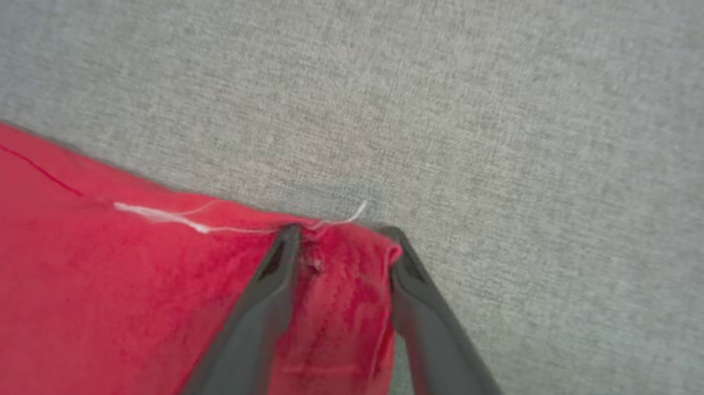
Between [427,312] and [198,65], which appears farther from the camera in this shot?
[198,65]

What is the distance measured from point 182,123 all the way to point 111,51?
35mm

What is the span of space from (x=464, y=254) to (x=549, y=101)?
55 mm

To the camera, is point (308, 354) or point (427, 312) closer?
point (427, 312)

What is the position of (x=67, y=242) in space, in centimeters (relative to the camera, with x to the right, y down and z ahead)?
(-9.0, 1.4, 9.6)

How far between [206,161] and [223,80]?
0.03 m

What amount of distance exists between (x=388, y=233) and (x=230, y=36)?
3.12 inches

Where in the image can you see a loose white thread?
(166, 215)

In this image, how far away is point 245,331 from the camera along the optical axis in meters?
0.07

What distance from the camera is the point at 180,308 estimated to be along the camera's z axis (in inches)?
3.80

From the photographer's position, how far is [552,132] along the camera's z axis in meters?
0.11

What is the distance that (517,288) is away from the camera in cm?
10.0

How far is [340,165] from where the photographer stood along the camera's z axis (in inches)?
3.97

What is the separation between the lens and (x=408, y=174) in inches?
4.00

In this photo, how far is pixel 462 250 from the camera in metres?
0.10

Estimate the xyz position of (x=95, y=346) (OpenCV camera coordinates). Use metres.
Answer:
(-0.079, 0.046, 0.094)

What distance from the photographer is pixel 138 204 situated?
0.10 meters
